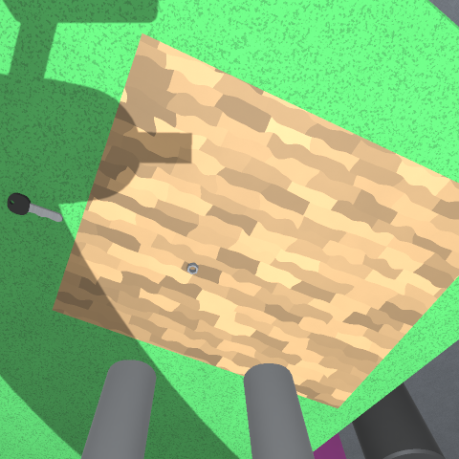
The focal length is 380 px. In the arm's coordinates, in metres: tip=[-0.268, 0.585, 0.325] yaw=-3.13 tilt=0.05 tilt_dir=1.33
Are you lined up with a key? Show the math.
Key: pixel (27, 207)
Where the gripper would land: (208, 135)
Error right in the image ~ -0.161 m
Error up in the image ~ -0.066 m
Image right, in the arm's axes = (cos(yaw), sin(yaw)) = (cos(-3.13), sin(-3.13)) = (-1.000, -0.012)
Image up, in the arm's axes = (-sin(yaw), cos(yaw)) = (0.012, -1.000)
Move = error right * image right + error up * image up = -0.161 * (-1.000, -0.012) + (-0.066) * (0.012, -1.000) = (0.160, 0.068) m
Goal = tip + move = (-0.268, 0.585) + (0.160, 0.068) = (-0.108, 0.653) m
Distance to move = sqrt(0.160**2 + 0.068**2) = 0.174 m
Lined up (within 0.02 m)? 0.174 >= 0.02, so no
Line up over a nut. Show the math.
Nut: pixel (192, 271)
Where the gripper would land: (208, 135)
Error right in the image ~ -0.013 m
Error up in the image ~ -0.130 m
Image right, in the arm's axes = (cos(yaw), sin(yaw)) = (cos(-3.13), sin(-3.13)) = (-1.000, -0.012)
Image up, in the arm's axes = (-sin(yaw), cos(yaw)) = (0.012, -1.000)
Move = error right * image right + error up * image up = -0.013 * (-1.000, -0.012) + (-0.130) * (0.012, -1.000) = (0.011, 0.130) m
Goal = tip + move = (-0.268, 0.585) + (0.011, 0.130) = (-0.257, 0.715) m
Distance to move = sqrt(0.011**2 + 0.130**2) = 0.130 m
Lined up to begin with (within 0.02 m)? 0.130 >= 0.02, so no
